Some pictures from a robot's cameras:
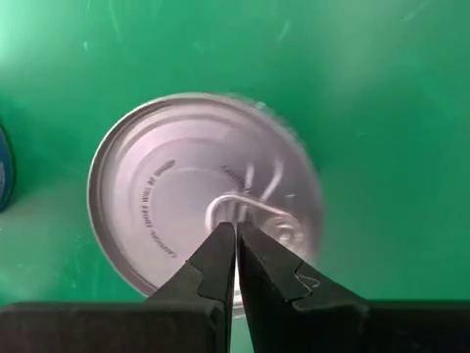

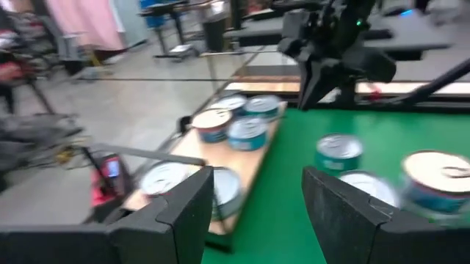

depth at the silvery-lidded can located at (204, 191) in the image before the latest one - 12.1 cm
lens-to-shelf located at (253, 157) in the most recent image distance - 45.6 cm
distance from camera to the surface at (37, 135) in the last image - 264.4 cm
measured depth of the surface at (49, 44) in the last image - 410.1 cm
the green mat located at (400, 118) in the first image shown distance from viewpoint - 12.3 cm
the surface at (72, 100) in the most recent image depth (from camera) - 354.7 cm
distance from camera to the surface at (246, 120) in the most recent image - 51.6 cm
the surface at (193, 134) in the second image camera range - 55.9 cm
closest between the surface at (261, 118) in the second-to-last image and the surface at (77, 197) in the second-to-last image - the surface at (261, 118) in the second-to-last image
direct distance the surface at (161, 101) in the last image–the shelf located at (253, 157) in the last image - 275.8 cm
